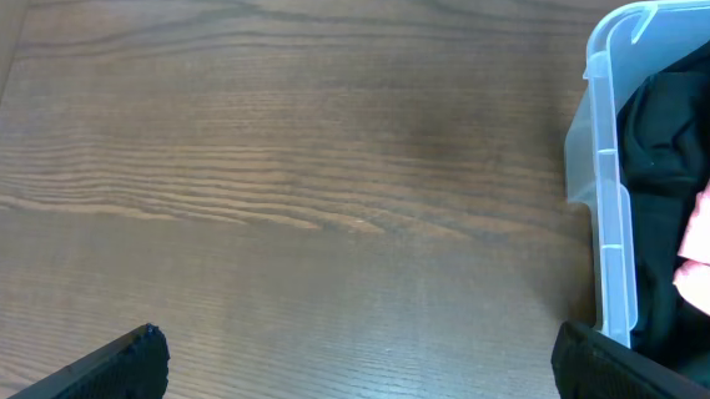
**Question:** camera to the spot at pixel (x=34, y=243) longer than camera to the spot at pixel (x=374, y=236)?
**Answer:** Yes.

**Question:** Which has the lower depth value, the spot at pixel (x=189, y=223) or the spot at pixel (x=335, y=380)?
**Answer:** The spot at pixel (x=335, y=380).

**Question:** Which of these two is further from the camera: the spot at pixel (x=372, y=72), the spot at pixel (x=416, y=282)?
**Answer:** The spot at pixel (x=372, y=72).

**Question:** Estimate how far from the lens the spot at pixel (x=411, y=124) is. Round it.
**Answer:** 15 inches.

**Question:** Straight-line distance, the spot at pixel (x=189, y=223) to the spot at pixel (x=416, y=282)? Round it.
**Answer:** 9 inches.

